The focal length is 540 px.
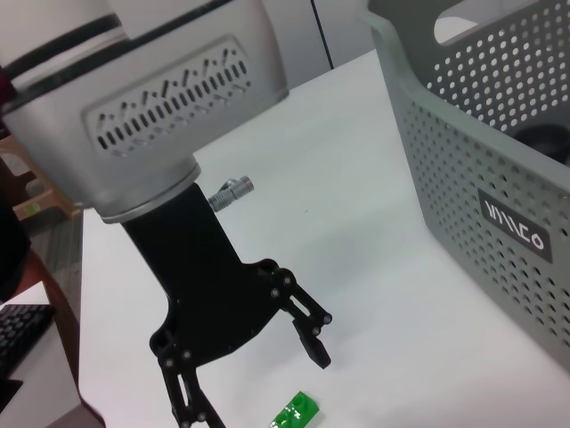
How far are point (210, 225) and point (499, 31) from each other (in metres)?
0.31

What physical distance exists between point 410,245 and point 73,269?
1.81 meters

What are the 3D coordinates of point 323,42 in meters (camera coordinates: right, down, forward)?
(0.054, -0.280, 0.872)

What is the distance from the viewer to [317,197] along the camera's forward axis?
554 mm

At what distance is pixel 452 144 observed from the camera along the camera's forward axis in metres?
0.32

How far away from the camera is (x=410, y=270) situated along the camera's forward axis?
1.426ft

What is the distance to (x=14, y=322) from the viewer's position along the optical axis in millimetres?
871

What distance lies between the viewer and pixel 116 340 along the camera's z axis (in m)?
0.49

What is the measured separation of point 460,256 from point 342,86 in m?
0.40

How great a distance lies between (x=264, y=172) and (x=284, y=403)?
308 millimetres

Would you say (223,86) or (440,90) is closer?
(223,86)

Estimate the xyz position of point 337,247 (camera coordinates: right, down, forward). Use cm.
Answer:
(4.2, 2.8, 48.5)

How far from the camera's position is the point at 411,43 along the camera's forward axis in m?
0.40

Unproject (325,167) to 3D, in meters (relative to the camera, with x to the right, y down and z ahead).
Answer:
(0.039, -0.054, 0.593)

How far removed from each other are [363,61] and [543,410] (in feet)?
1.85

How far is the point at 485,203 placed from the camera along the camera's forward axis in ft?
1.02

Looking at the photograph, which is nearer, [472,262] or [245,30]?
[245,30]

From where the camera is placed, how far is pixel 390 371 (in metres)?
0.37

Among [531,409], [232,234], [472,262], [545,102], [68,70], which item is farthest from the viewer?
[232,234]

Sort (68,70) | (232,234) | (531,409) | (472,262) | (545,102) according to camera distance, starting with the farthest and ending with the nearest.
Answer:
1. (232,234)
2. (545,102)
3. (472,262)
4. (531,409)
5. (68,70)

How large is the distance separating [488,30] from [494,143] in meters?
0.21

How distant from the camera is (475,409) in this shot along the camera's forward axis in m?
0.33
